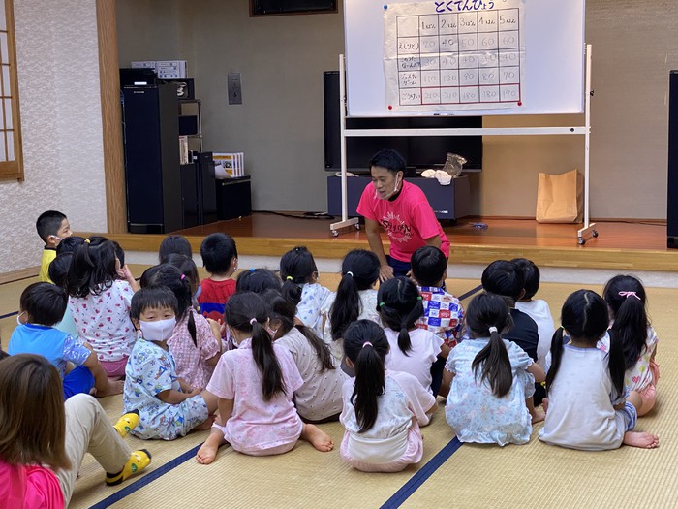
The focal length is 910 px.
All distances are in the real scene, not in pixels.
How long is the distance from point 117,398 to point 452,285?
258 cm

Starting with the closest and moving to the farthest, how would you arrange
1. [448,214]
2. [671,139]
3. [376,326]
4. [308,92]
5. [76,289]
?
1. [376,326]
2. [76,289]
3. [671,139]
4. [448,214]
5. [308,92]

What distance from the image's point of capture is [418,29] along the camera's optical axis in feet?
19.7

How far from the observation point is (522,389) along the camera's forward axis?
117 inches

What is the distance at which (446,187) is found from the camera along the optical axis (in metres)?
6.54

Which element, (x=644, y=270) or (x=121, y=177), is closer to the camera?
(x=644, y=270)

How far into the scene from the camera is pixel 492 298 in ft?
9.59

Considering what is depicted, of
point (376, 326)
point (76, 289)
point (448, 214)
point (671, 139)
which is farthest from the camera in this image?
point (448, 214)

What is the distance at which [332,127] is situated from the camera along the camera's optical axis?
7168 millimetres

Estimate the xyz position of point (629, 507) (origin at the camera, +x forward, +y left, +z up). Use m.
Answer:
(2.49, -0.80, -0.69)

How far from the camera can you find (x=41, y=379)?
1.92 meters

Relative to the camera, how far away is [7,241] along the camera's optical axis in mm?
6258

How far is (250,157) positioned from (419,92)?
8.22 feet

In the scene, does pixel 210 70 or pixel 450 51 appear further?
pixel 210 70

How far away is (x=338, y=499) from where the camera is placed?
260 centimetres

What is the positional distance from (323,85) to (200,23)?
1.34 meters

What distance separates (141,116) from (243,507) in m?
4.52

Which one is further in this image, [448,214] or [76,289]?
[448,214]

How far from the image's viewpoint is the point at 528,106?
587cm

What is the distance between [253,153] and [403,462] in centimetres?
572

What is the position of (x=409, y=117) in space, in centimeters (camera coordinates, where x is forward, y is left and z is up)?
(727, -56, 109)

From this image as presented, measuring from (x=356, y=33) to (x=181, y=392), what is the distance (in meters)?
3.68

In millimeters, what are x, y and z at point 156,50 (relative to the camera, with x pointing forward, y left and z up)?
(7840, 1578, 1757)
